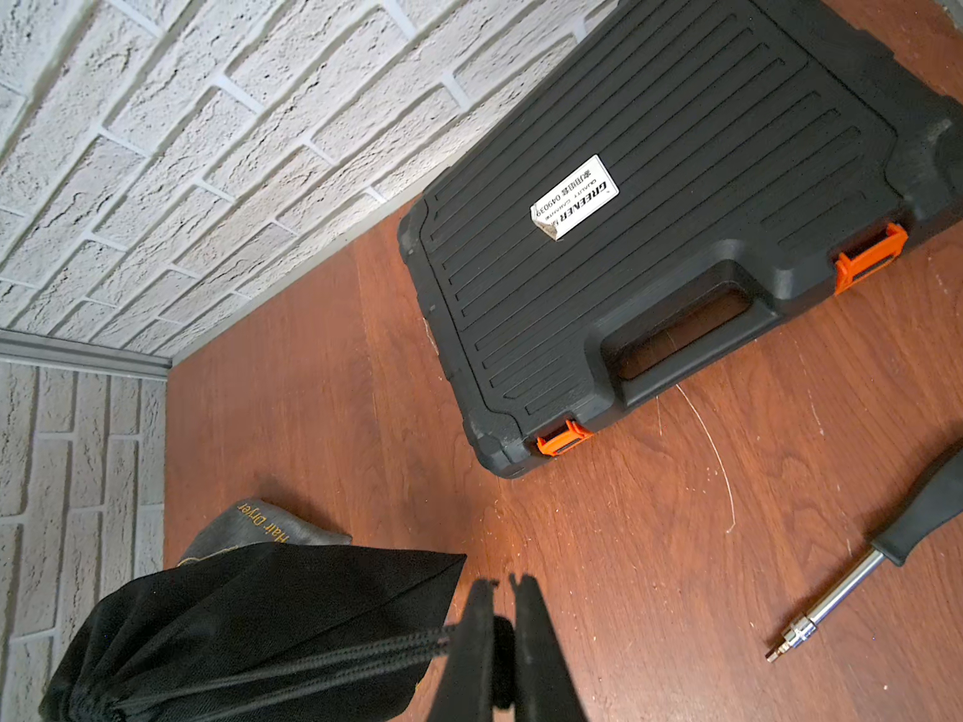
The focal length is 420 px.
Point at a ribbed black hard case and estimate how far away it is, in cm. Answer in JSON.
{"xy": [761, 130], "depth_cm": 25.9}
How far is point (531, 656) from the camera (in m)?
0.072
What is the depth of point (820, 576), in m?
0.281
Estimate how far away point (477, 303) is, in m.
0.355
